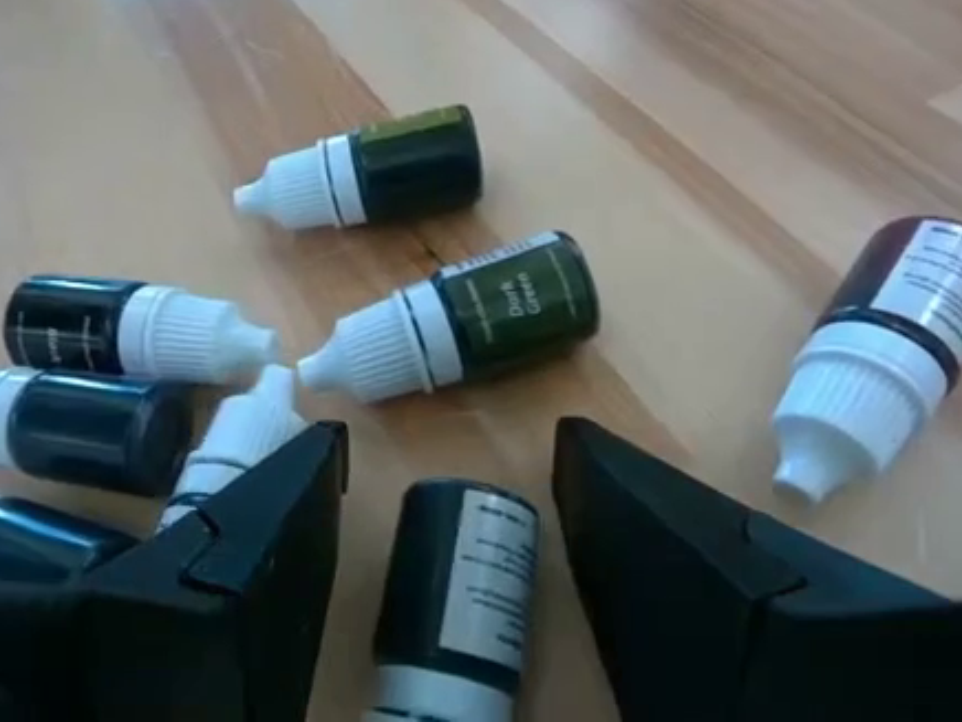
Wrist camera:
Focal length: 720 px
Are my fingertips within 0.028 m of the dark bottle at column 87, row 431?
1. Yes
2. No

2

